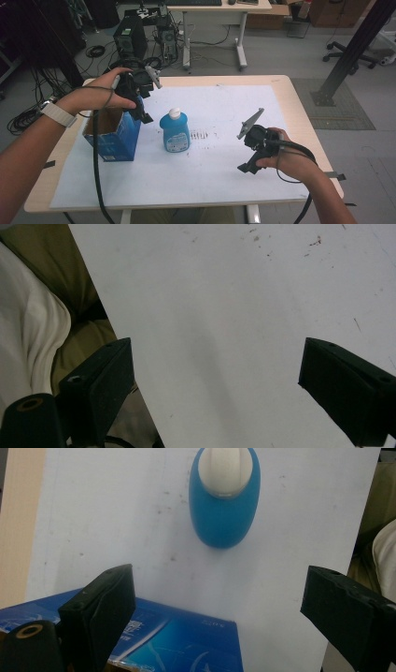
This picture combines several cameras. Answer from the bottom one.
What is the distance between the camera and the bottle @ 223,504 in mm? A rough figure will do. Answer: 133 mm
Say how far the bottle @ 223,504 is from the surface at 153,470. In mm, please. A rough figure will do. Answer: 227 mm
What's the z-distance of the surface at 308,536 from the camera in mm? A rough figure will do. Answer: 297 mm
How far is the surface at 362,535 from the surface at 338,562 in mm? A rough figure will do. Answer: 205 mm
